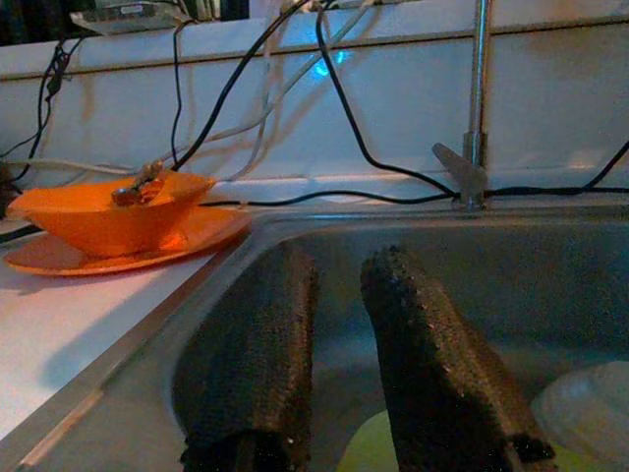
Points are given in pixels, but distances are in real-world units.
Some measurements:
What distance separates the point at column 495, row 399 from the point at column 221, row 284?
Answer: 28.1 cm
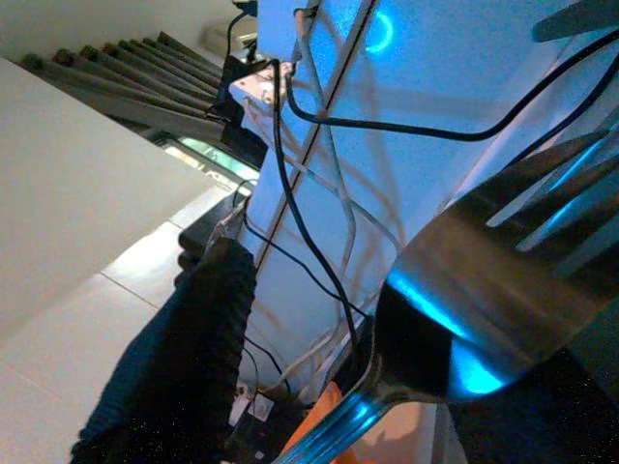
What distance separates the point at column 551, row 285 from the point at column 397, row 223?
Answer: 36.2 cm
